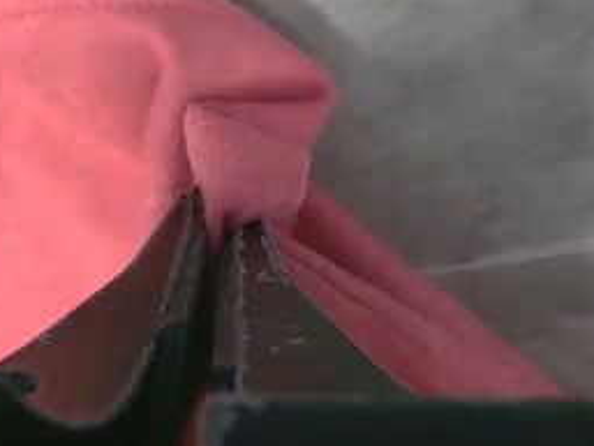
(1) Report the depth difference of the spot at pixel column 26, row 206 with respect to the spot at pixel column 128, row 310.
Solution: ~8.3 cm
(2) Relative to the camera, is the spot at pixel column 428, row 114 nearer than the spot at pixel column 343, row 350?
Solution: no
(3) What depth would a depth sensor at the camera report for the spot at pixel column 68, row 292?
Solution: ~18.4 cm
